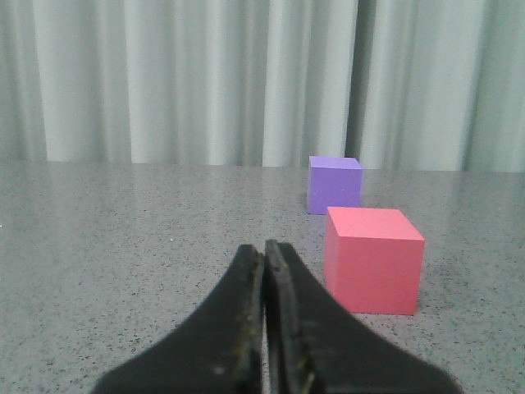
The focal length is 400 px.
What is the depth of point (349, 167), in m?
0.480
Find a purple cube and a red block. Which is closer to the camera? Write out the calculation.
Purple cube: pixel (336, 176), depth ~ 47.6 cm
Red block: pixel (374, 248), depth ~ 28.3 cm
Comparison: 28.3 < 47.6
Answer: red block
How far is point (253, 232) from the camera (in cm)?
43.2
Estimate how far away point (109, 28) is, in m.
0.672
